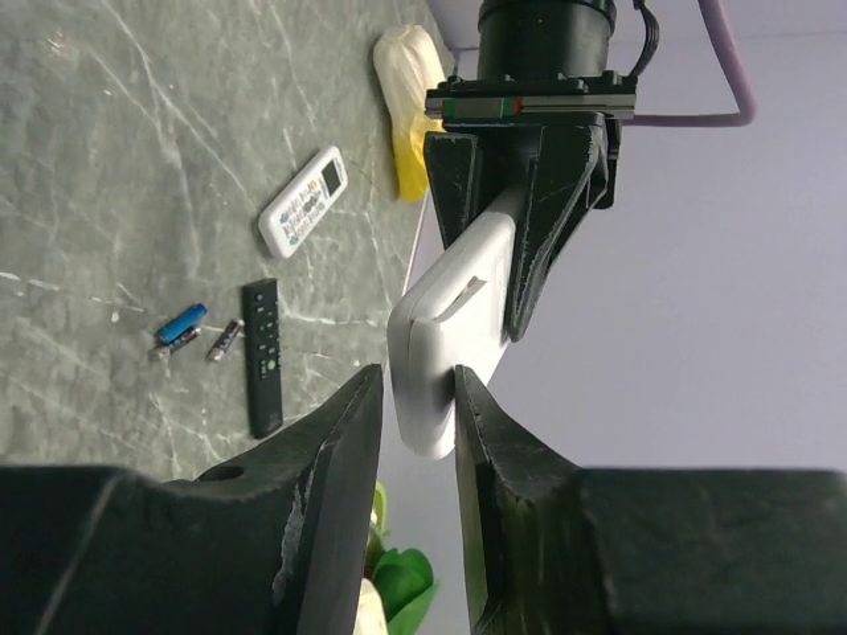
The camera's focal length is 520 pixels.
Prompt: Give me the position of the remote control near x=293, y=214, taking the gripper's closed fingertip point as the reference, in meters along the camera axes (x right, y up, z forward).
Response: [-0.123, 0.110, 0.327]

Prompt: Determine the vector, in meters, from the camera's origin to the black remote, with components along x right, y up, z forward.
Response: [-0.155, 0.004, 0.464]

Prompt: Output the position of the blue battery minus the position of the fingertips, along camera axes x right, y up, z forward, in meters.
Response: [-0.182, 0.016, 0.249]

